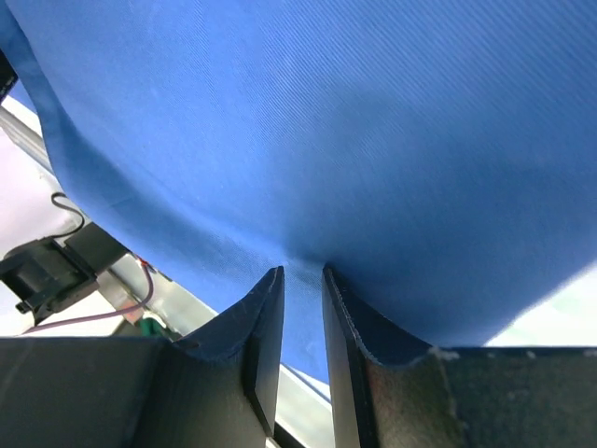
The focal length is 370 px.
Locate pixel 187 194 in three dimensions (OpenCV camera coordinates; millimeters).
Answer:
(-58, -17, 178)

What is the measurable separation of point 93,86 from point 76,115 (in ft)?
0.102

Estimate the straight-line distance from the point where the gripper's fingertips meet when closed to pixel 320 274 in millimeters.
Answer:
8

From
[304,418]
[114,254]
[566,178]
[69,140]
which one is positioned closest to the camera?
[566,178]

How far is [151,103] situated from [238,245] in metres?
0.074

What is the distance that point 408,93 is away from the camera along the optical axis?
0.099 metres

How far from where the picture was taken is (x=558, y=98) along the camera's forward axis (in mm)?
83

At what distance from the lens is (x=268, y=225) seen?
15.6 centimetres

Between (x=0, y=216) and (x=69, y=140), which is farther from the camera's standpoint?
(x=0, y=216)

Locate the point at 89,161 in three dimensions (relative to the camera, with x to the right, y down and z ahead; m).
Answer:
(-0.122, -0.038, 0.204)

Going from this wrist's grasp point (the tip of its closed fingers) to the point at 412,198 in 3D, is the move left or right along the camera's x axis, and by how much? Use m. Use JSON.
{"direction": "right", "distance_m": 0.035}

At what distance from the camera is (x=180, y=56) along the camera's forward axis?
13.8 centimetres

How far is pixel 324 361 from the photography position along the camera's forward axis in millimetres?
175

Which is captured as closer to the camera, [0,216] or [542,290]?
[542,290]

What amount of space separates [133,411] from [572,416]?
0.038 metres

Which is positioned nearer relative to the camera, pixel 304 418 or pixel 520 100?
pixel 520 100

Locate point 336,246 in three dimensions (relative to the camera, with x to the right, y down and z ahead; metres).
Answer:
(0.012, 0.007, 0.142)

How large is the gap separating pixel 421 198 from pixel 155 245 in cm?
14.3

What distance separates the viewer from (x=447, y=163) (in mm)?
103

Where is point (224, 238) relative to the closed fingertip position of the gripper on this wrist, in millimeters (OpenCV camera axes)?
(-38, -14, 26)

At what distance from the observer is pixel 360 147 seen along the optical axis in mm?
115

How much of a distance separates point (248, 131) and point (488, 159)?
8.2cm

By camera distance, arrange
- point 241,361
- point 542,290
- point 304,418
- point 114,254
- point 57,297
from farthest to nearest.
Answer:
1. point 304,418
2. point 114,254
3. point 57,297
4. point 542,290
5. point 241,361

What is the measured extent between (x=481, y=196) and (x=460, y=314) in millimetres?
50

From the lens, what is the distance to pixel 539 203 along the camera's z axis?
0.098m

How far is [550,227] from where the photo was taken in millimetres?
101

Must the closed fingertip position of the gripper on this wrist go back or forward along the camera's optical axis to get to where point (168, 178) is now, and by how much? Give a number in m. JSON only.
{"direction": "forward", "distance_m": 0.031}
